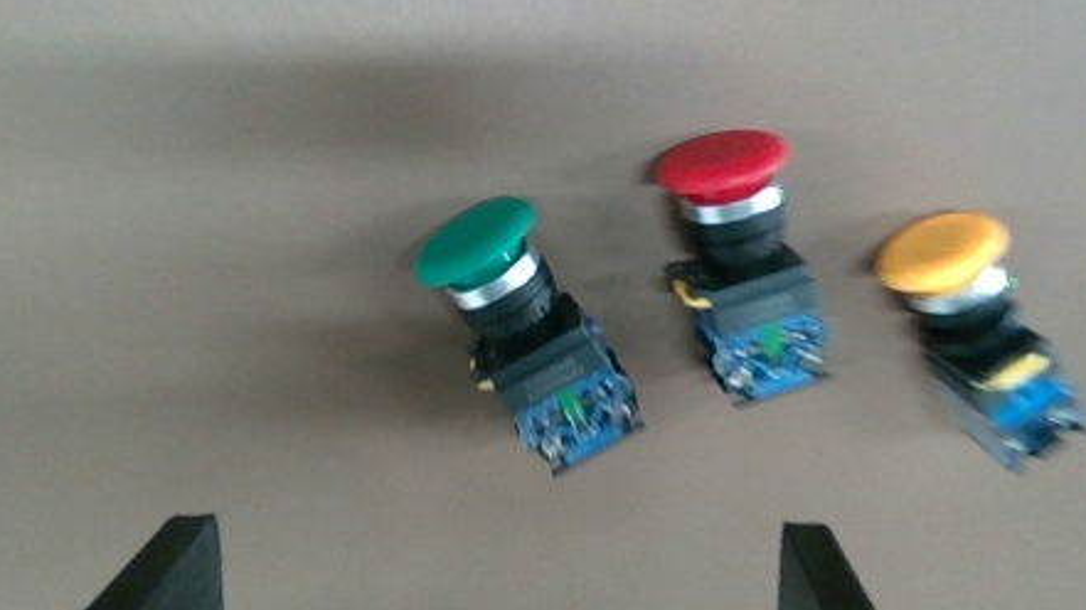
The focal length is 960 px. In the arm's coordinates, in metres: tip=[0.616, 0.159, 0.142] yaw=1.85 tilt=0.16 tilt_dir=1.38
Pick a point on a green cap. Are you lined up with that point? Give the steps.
Green cap: at (471, 252)
Spot straight below the gripper: (474, 333)
Offset right in the image ≈ 0.000 m
Offset up in the image ≈ 0.025 m
Image right, in the arm's axes = (cos(yaw), sin(yaw)) = (cos(1.85), sin(1.85)) = (-0.276, 0.961)
Image up, in the arm's axes = (-sin(yaw), cos(yaw)) = (-0.961, -0.276)
Move = offset right × image right + offset up × image up = 0.000 × (-0.276, 0.961) + 0.025 × (-0.961, -0.276) = (-0.024, -0.007) m
New position = tip + move = (0.616, 0.159) + (-0.024, -0.007) = (0.592, 0.152) m
Distance to move = √((-0.024)² + (-0.007)²) = 0.025 m
Lined up (within 0.02 m)? 0.025 ≥ 0.02, so no
